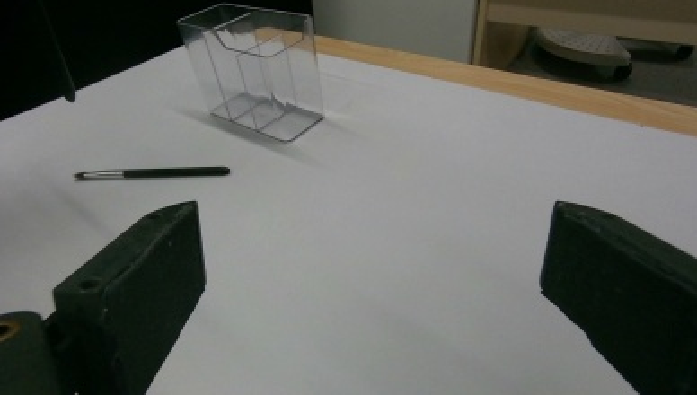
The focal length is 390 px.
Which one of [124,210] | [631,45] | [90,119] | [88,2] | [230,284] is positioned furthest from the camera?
[631,45]

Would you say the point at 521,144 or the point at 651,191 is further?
the point at 521,144

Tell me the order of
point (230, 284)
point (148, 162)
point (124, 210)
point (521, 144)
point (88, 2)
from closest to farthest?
point (230, 284)
point (124, 210)
point (521, 144)
point (148, 162)
point (88, 2)

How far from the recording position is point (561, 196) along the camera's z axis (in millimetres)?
289

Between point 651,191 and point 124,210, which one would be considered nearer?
point 651,191

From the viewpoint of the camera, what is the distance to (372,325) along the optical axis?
224 millimetres

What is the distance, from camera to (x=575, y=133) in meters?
0.345

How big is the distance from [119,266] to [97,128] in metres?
0.447

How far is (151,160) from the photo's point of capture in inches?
14.55

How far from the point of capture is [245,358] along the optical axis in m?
0.215

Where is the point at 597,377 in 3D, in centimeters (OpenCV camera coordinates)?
(12.1, 8.8, 19.3)

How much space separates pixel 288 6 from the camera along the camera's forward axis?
1440 mm

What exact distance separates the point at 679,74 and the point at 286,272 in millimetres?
2001

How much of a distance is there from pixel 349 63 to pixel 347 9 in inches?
50.42

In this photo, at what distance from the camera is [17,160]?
0.392 m

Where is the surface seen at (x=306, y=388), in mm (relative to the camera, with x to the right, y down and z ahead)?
(-22, 98, 200)

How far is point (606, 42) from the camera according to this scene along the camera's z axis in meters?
1.624

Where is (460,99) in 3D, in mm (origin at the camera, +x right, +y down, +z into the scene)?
(116, -101, 406)

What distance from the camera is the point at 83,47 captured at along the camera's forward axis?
3.005 ft

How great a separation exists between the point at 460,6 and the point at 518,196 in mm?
1321

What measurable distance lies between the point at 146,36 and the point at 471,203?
42.14 inches

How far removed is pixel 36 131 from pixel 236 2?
38.41 inches

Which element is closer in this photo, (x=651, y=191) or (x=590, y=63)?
(x=651, y=191)
